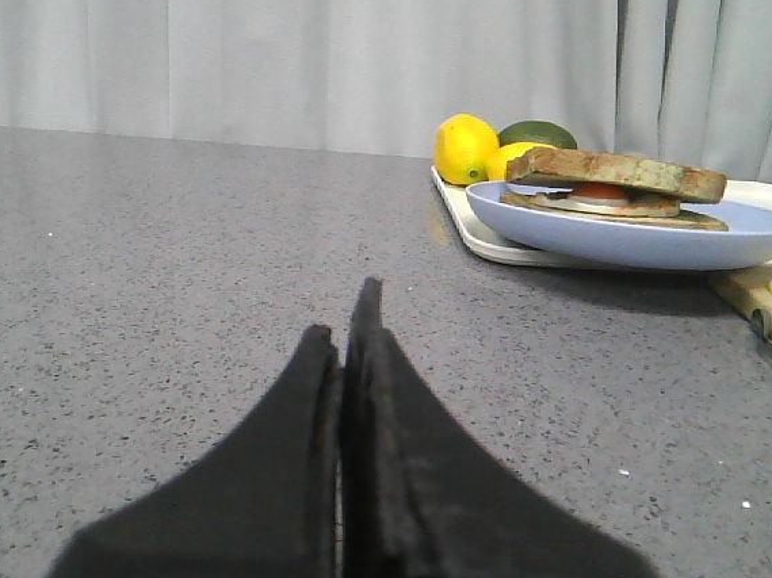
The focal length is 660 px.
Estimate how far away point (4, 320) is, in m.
0.348
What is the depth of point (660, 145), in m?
0.790
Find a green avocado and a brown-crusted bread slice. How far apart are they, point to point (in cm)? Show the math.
Green avocado: at (537, 134), depth ≈ 64.2 cm
Brown-crusted bread slice: at (618, 172), depth ≈ 44.6 cm
Difference in the image plane ≈ 5.2 cm
Depth difference = 64.2 - 44.6 = 19.6 cm
Total distance = sqrt(difference in the image plane^2 + depth difference^2) = sqrt(5.2^2 + 19.6^2) = 20.3 cm
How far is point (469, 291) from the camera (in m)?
0.422
